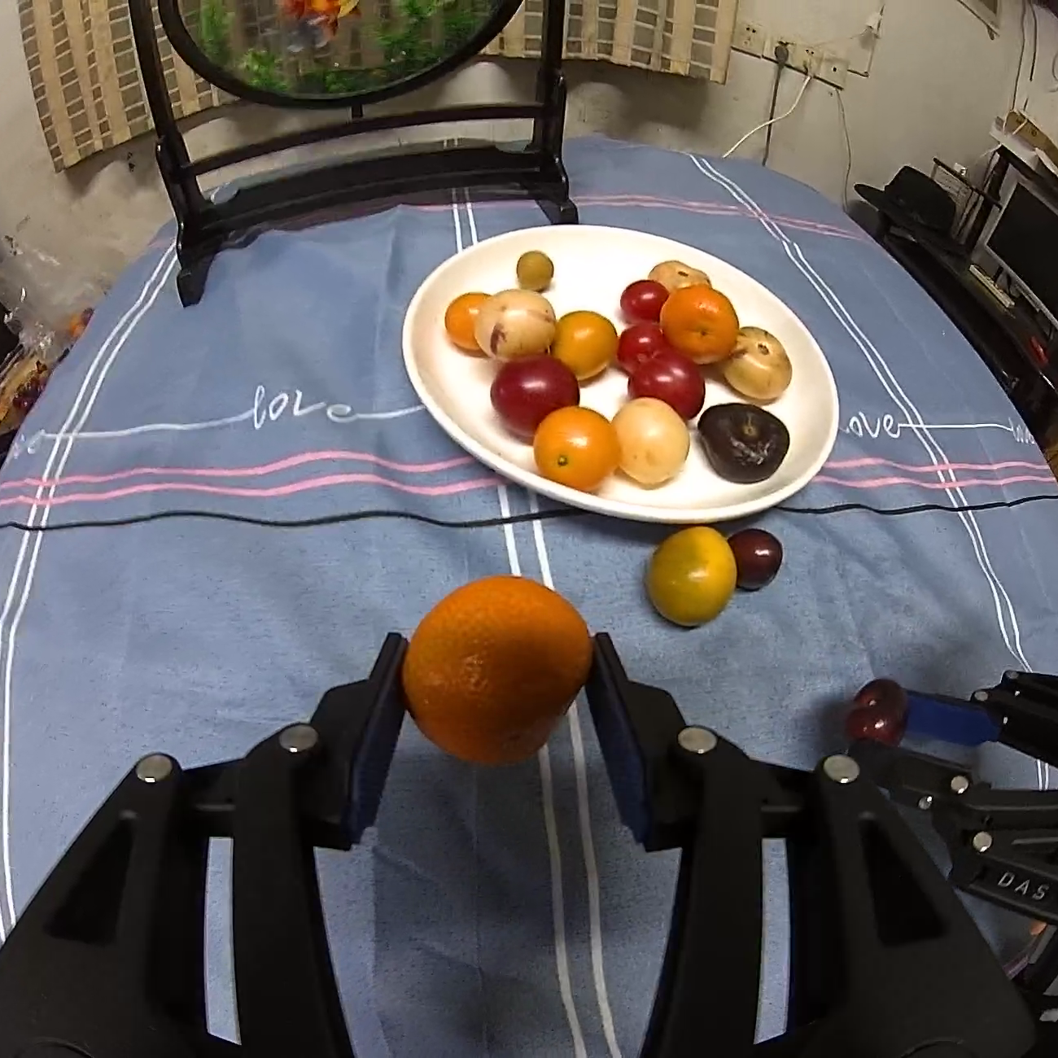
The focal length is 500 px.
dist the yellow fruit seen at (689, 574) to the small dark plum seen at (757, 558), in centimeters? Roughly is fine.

4 centimeters.

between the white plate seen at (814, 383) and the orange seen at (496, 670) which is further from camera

The white plate.

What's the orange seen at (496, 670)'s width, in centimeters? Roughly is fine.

4 centimeters.

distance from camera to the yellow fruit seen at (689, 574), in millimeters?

186 millimeters.

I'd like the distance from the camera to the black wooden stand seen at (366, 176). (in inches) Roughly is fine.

14 inches.

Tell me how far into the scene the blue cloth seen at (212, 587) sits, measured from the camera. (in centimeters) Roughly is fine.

21 centimeters.

